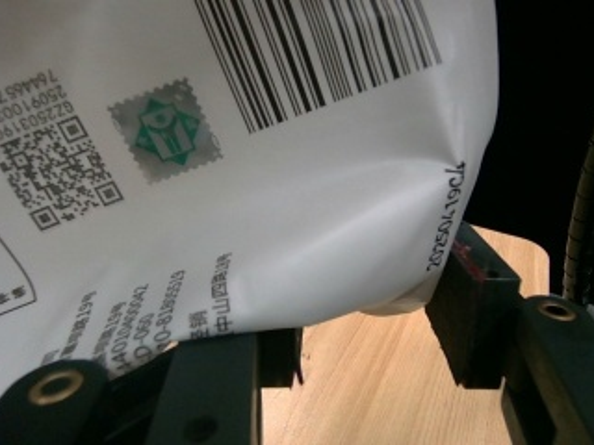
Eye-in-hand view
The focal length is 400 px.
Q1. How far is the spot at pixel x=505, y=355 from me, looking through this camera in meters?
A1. 0.073 metres

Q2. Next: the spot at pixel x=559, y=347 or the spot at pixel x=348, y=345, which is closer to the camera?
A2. the spot at pixel x=559, y=347

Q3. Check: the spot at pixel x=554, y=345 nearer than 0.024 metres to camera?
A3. no

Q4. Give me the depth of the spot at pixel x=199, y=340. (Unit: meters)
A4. 0.064 metres

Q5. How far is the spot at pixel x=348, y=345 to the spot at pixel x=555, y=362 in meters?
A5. 0.210 metres

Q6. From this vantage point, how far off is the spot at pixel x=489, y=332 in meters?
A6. 0.071 metres

